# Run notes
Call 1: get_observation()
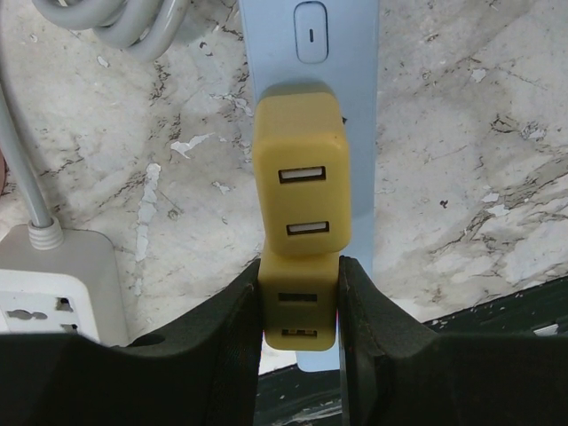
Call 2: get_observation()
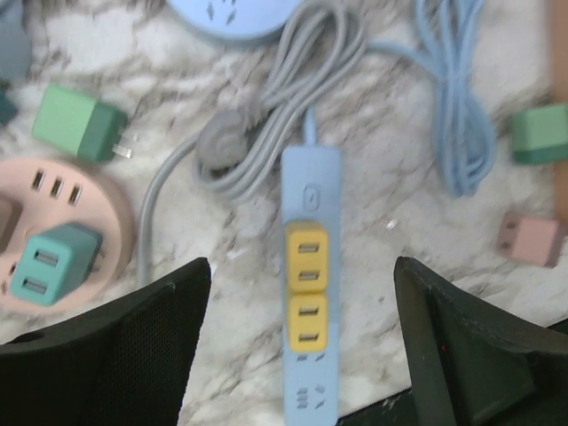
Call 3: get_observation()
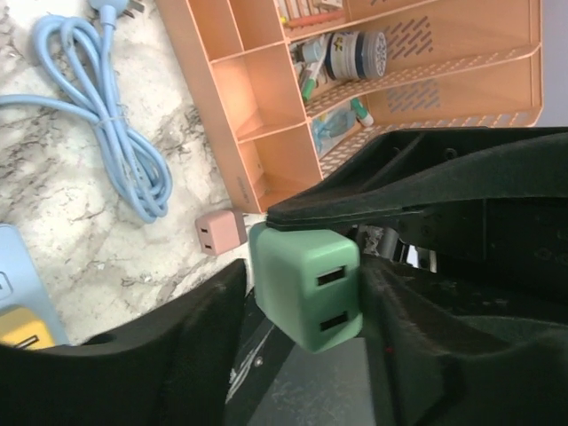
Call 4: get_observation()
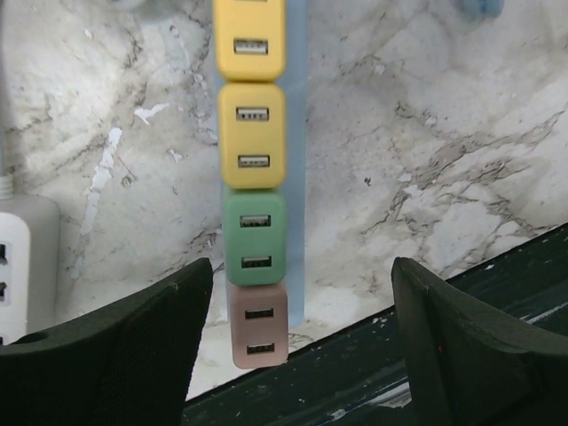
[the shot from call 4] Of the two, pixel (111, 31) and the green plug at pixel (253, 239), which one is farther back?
Pixel (111, 31).

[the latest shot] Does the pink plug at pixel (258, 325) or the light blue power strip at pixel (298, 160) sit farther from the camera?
The light blue power strip.

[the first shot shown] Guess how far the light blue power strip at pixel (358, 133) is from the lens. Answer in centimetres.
14.3 cm.

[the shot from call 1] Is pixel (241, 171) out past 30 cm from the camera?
No.

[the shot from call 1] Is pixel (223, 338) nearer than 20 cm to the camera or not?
Yes.

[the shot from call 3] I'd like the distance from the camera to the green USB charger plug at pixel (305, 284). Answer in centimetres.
13.1 cm.

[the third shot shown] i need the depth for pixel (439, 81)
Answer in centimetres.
54.6 cm.

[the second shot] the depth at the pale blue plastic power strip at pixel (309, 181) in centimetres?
28.2 cm.

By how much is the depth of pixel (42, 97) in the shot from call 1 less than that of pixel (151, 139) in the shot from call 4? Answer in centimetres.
5.0 cm.

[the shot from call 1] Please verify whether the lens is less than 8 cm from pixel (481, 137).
No.

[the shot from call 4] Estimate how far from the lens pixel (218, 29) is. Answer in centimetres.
13.9 cm.

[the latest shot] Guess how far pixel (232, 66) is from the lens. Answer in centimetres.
14.3 cm.

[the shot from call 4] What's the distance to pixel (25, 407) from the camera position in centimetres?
5.9 cm.

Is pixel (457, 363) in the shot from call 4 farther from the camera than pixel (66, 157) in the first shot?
No.

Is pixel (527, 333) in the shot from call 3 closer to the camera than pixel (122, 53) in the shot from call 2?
Yes.

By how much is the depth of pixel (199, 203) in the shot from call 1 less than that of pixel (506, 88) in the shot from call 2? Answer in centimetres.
11.3 cm.

